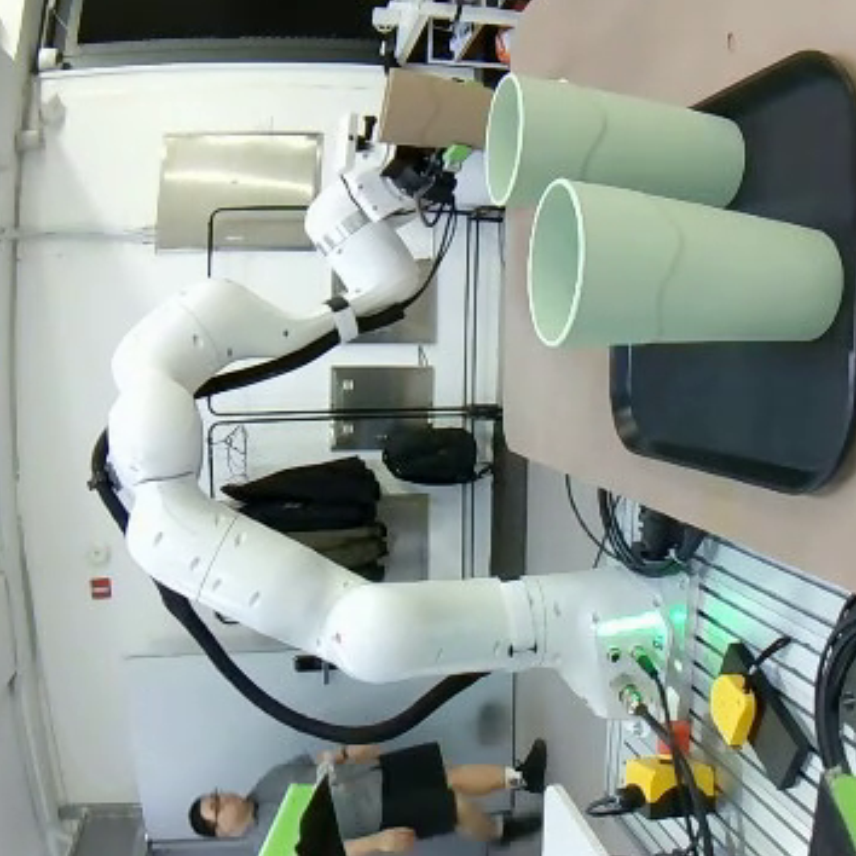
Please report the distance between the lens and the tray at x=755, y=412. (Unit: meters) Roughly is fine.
0.55
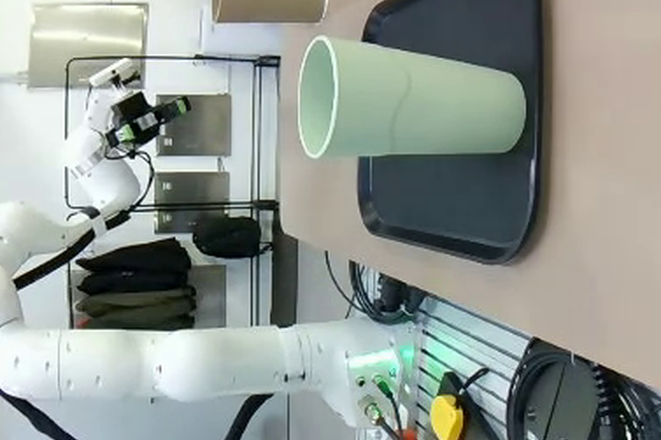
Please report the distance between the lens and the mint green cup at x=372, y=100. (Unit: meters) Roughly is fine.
0.41
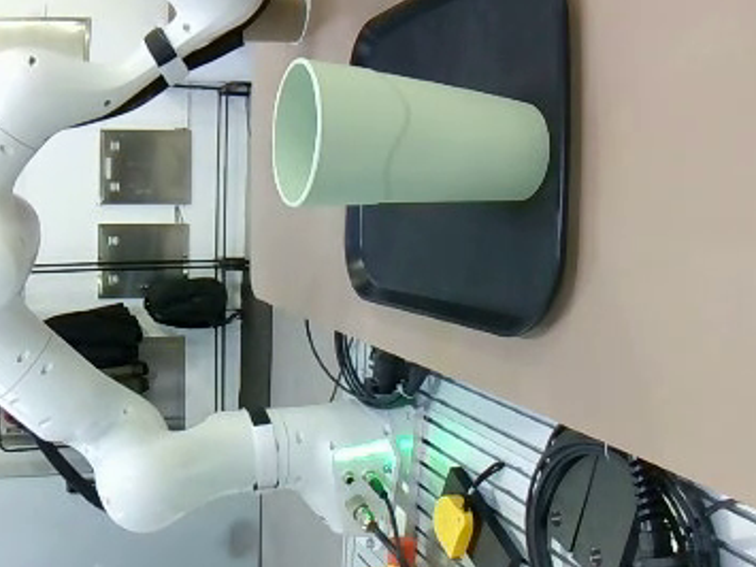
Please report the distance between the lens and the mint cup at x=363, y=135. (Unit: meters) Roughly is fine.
0.40
